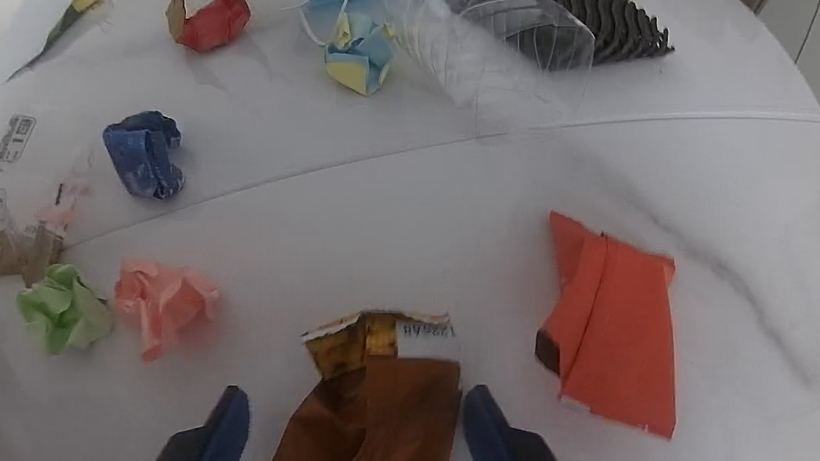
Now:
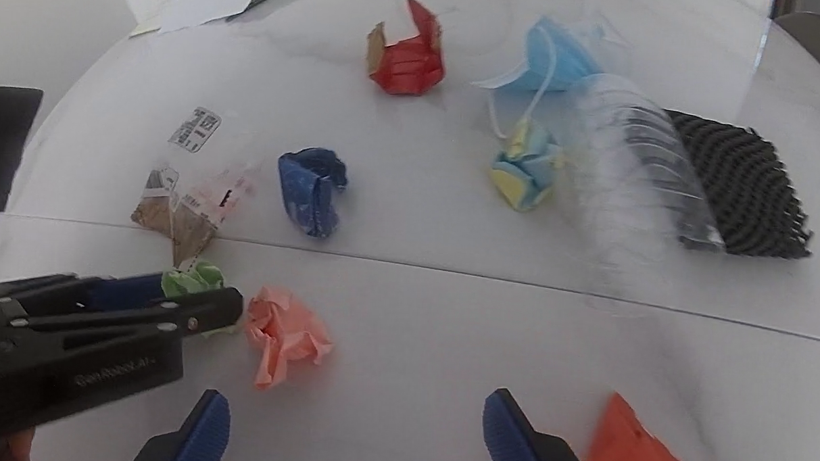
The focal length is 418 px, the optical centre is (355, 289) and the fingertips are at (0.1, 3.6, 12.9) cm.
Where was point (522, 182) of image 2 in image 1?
[361, 65]
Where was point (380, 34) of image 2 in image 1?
out of view
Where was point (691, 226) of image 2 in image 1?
[552, 49]
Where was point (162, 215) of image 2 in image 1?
[6, 250]
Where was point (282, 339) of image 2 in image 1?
[158, 298]
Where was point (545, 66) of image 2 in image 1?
out of view
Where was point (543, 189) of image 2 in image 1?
[383, 66]
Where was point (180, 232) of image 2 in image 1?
[24, 251]
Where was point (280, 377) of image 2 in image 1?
[170, 339]
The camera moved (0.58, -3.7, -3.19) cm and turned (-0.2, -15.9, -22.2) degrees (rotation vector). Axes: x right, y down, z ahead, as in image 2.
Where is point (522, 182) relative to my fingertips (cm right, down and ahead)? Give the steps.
In image 1: (361, 65)
Lens distortion: too large to triangulate
Depth: about 20.6 cm
Right of the camera: about 9.0 cm
Down from the camera: about -5.8 cm
From the fingertips = (right, down, depth) - fingertips = (9.0, -5.8, 20.6) - (0.1, 3.6, 12.9) = (8.9, -9.4, 7.7) cm
Would closing now pinch that exact spot? no
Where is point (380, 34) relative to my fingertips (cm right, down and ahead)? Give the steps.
In image 1: out of view, so can't triangulate
Depth: about 26.5 cm
Right of the camera: about 1.8 cm
Down from the camera: about -18.8 cm
From the fingertips = (right, down, depth) - fingertips = (1.8, -18.8, 26.5) - (0.1, 3.6, 12.9) = (1.7, -22.4, 13.6) cm
Would closing now pinch that exact spot? no
